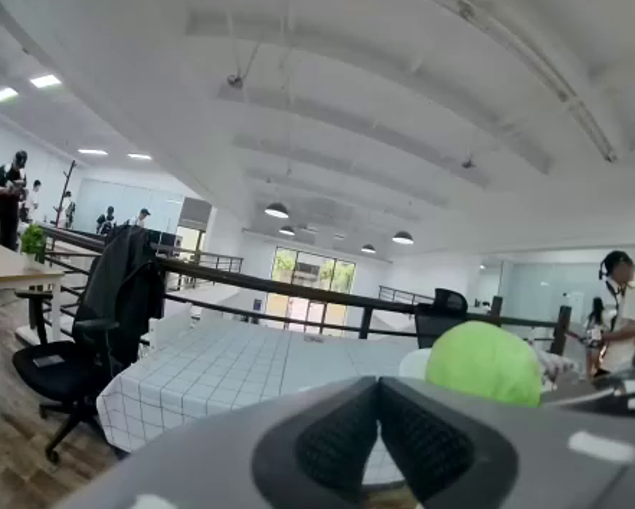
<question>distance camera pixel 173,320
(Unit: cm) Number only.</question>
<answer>84.8</answer>
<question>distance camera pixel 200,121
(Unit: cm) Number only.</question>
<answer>370.7</answer>
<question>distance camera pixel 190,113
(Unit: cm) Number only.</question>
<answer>337.7</answer>
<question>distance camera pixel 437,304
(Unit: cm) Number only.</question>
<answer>128.4</answer>
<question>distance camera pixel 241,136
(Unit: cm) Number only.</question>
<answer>441.9</answer>
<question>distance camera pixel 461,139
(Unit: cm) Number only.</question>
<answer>284.1</answer>
